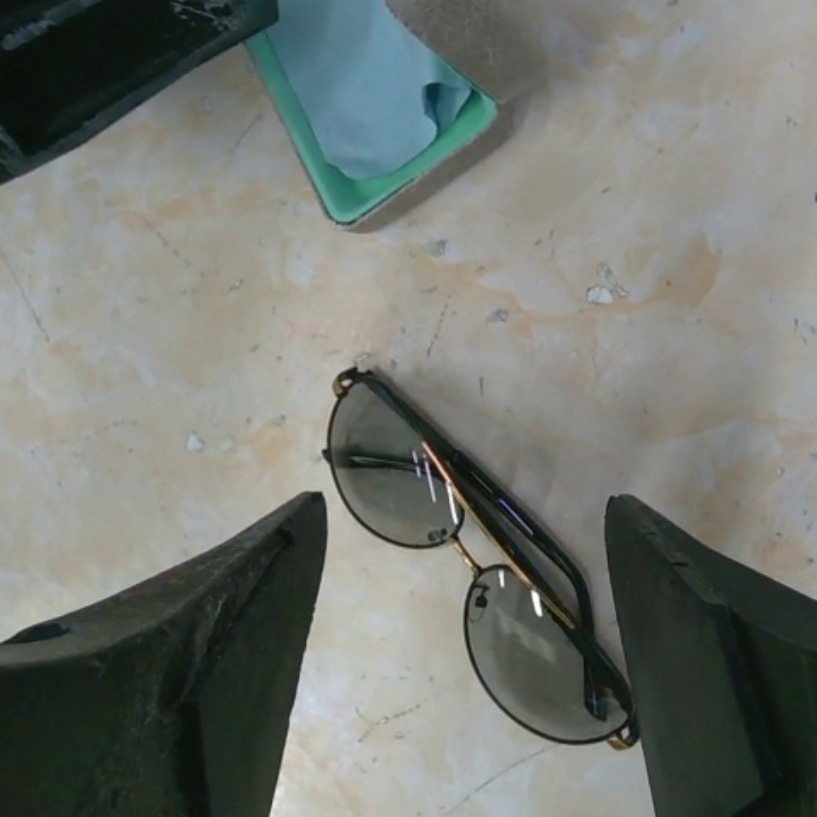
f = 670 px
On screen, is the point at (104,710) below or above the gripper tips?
The point at (104,710) appears below the gripper tips in the image.
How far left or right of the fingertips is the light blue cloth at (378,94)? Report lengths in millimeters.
30 mm left, roughly.
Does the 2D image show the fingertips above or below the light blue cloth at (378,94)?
In the 2D image, the fingertips are below the light blue cloth at (378,94).
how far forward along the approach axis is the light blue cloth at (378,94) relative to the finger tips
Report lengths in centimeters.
Estimated 13.8 cm.
